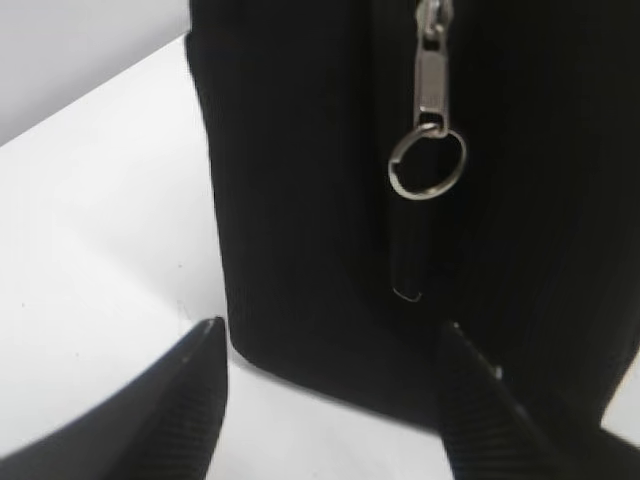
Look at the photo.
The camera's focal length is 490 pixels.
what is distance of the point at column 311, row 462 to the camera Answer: 6.2 inches
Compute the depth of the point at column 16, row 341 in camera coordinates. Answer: 7.3 inches
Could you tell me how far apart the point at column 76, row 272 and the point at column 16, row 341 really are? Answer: 1.4 inches
